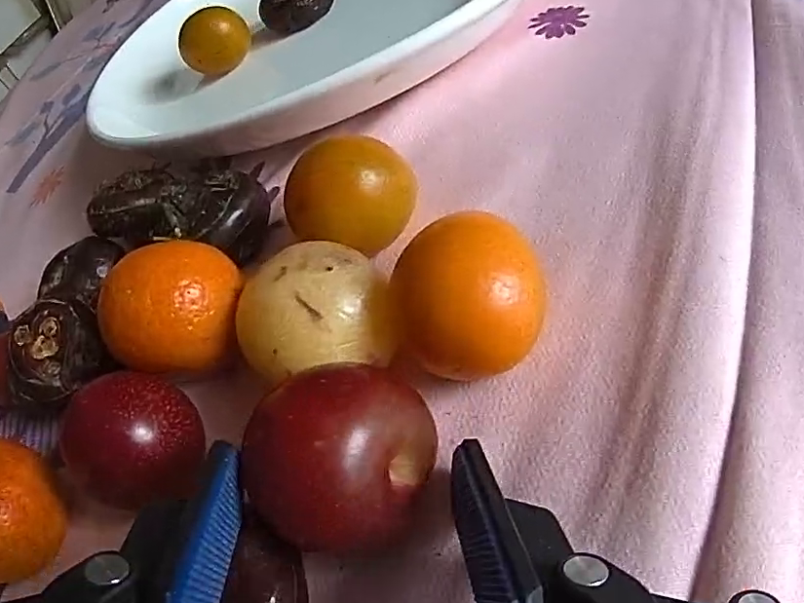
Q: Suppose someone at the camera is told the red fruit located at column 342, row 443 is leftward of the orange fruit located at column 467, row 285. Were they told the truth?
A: yes
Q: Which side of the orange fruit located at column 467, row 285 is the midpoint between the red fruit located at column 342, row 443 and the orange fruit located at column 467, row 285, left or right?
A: left
